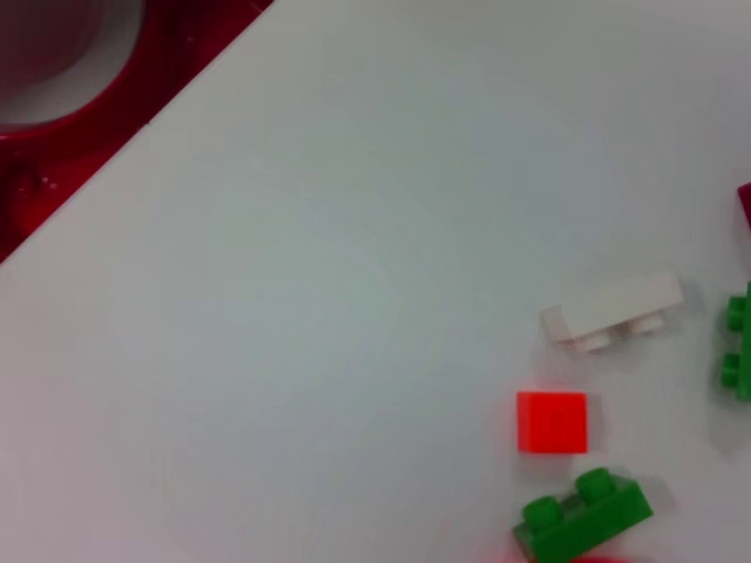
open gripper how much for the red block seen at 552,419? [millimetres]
17 mm

